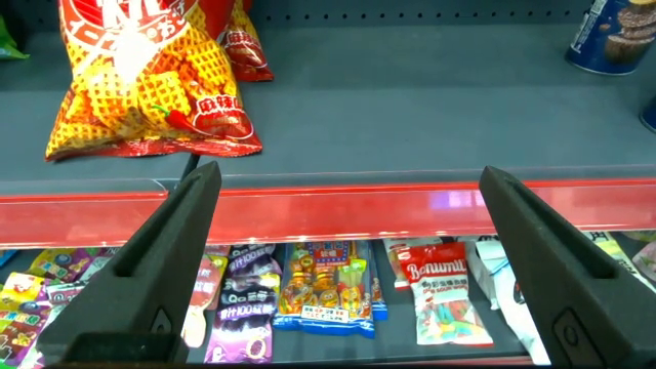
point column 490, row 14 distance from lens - 0.459 meters
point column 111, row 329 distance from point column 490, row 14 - 0.546 meters
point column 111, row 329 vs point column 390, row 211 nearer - Point column 111, row 329
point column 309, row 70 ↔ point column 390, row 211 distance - 0.211 meters
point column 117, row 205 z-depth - 0.233 meters
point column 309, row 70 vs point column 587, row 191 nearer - Point column 587, row 191
